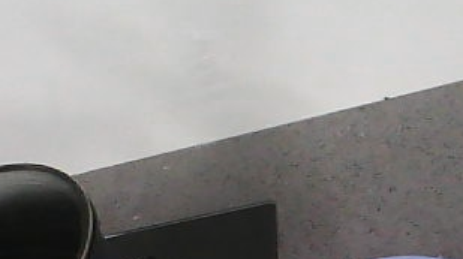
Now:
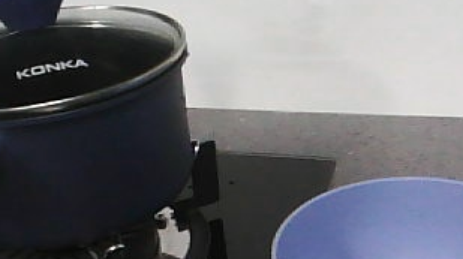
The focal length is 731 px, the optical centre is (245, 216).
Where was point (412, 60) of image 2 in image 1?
[316, 62]
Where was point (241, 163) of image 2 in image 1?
[185, 238]
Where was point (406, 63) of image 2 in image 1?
[311, 67]
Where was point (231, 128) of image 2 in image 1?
[158, 183]
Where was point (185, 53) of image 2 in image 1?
[94, 224]
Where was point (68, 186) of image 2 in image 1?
out of view
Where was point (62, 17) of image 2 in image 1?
out of view
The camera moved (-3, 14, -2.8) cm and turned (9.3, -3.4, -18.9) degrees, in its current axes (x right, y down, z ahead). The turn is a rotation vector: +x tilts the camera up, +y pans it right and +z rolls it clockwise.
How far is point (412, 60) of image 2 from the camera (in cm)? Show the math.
Same point in image 1: (316, 62)
Lens distortion: small
Corrected for the turn = (316, 62) rotated by (-9.3, 3.4, 18.9) degrees = (384, 218)
Parallax in y = 218 - 60 = 158 px
Pixels from centre = 218 - 216 = 2 px
Depth = (focal length * move down - pixels from centre * move ahead) / parallax = (731 * 14 - 2 * (-2.8)) / 158 = (10234 - (-5.6)) / 158 = 10239.6 / 158 = 64.8 cm
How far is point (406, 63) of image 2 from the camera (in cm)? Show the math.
Same point in image 1: (311, 67)
Lens distortion: small
Corrected for the turn = (311, 67) rotated by (-9.3, 3.4, 18.9) degrees = (378, 221)
Parallax in y = 221 - 63 = 158 px
Pixels from centre = 221 - 216 = 5 px
Depth = (focal length * move down - pixels from centre * move ahead) / parallax = (731 * 14 - 5 * (-2.8)) / 158 = (10234 - (-14)) / 158 = 10248 / 158 = 64.9 cm
